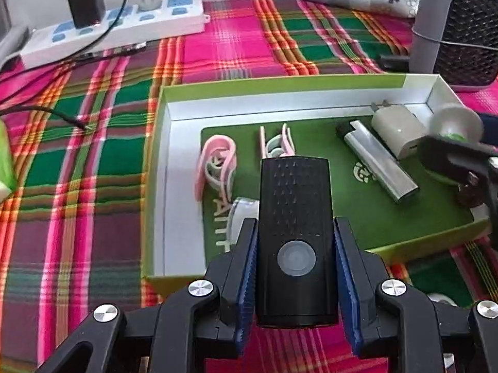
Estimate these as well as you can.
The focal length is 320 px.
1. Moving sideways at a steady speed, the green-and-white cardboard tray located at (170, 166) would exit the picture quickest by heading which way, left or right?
left
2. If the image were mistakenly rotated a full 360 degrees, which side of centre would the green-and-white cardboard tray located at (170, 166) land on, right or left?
left
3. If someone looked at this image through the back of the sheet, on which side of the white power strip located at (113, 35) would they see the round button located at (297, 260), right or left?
left
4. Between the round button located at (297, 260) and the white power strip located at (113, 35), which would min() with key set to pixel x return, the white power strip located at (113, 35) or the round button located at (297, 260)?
the white power strip
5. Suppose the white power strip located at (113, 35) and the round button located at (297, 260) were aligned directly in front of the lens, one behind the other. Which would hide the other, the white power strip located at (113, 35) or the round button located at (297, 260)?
the round button
